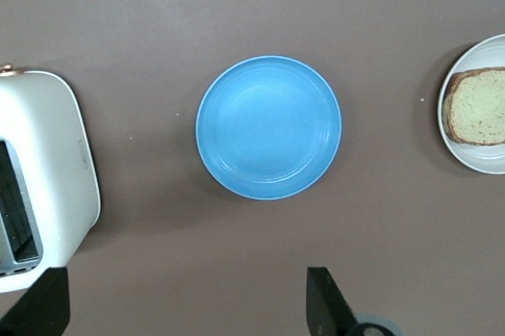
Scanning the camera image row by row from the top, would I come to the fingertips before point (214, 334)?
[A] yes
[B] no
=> [A] yes
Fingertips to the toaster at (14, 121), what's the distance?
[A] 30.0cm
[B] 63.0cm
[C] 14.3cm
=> [A] 30.0cm
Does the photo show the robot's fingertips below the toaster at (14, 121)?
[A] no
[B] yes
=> [B] yes
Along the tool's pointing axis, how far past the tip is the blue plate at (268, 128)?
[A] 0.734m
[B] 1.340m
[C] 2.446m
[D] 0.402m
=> [D] 0.402m
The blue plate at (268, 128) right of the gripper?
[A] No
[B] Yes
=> [B] Yes
